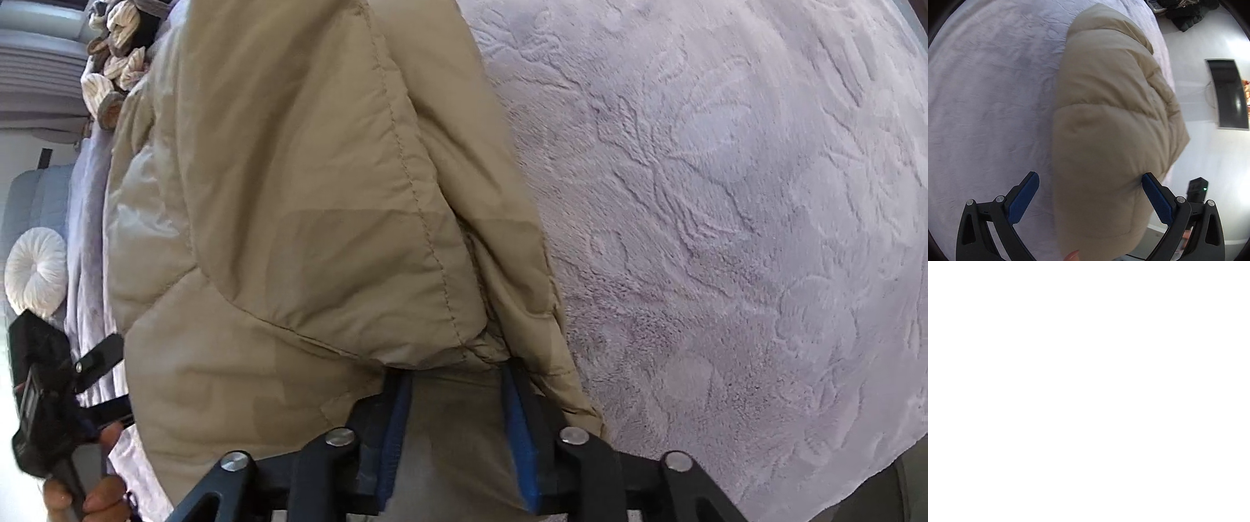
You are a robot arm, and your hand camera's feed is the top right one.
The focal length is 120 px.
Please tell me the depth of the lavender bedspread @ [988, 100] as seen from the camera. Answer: Around 10.2 cm.
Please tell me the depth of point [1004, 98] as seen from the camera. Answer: Around 11.6 cm.
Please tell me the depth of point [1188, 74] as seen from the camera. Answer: Around 94.6 cm.
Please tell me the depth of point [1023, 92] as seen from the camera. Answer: Around 13.2 cm.
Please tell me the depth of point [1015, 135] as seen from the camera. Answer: Around 12.4 cm.
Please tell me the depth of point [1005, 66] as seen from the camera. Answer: Around 11.4 cm.
